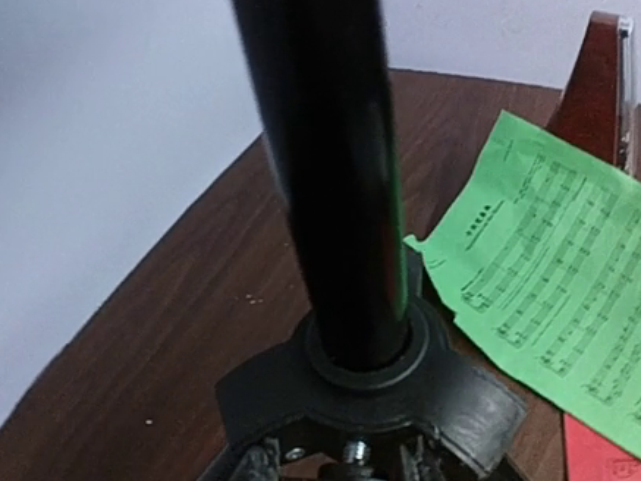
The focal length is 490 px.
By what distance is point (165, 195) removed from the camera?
20.60 inches

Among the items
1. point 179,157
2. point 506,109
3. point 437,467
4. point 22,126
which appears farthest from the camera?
point 506,109

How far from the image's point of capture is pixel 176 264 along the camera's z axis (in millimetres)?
489

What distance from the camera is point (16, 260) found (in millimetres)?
378

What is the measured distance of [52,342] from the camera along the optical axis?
420mm

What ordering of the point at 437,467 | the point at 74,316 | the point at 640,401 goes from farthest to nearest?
the point at 74,316 > the point at 640,401 > the point at 437,467

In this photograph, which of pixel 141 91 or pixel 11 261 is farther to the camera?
pixel 141 91

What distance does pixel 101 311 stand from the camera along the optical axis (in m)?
0.458

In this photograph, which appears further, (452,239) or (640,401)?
(452,239)

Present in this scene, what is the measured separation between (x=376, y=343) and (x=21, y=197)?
395mm

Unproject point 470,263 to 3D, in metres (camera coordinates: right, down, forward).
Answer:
(0.129, 0.020, 0.413)

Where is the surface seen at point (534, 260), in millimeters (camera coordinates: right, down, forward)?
(182, 18, 393)

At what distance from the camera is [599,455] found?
0.277 metres

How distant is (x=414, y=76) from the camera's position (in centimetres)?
69.5

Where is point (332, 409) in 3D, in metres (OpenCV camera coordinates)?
(0.002, 0.031, 0.088)

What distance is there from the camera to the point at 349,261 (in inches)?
2.81

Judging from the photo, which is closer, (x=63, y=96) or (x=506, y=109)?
(x=63, y=96)

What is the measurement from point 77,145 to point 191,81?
6.45 inches

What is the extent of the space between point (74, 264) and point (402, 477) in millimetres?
434

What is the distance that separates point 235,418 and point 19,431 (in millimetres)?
398

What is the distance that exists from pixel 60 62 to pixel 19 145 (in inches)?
3.24

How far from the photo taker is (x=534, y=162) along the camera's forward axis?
1.303 feet

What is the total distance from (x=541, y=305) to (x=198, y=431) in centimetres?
28.8
